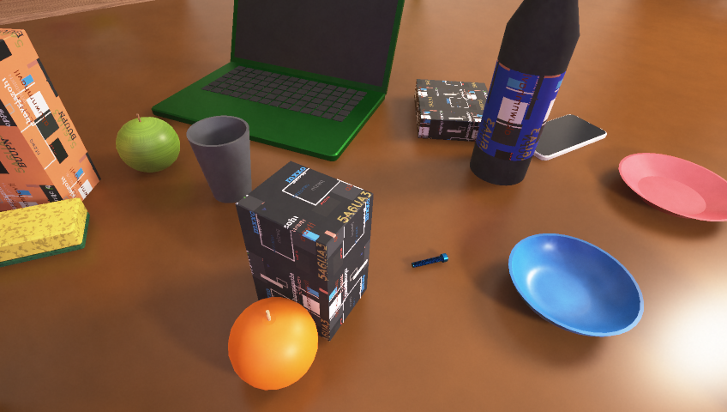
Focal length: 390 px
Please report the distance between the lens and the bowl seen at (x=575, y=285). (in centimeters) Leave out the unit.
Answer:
39.2
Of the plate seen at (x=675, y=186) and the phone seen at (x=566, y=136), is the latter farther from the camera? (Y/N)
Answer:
Y.
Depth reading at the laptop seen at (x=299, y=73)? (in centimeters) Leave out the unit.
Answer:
72.4
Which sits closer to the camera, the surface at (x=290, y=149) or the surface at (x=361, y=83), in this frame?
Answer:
surface at (x=290, y=149)
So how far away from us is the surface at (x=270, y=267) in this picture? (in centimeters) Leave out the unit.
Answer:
31.7
